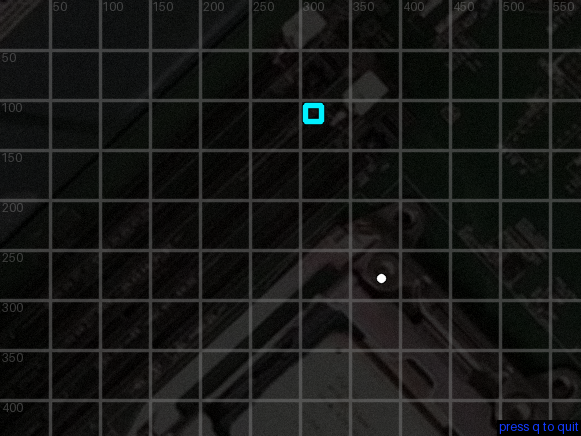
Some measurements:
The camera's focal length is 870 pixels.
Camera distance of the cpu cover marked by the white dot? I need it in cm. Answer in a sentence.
From the lens, the cpu cover marked by the white dot is about 21.0 centimeters away.
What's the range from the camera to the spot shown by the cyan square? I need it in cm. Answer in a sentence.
The z-distance from the camera to the spot shown by the cyan square is 21.0 centimeters.
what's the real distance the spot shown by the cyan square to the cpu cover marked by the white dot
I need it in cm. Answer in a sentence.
The segment joining the spot shown by the cyan square and the cpu cover marked by the white dot has a length of 4.3 centimeters.
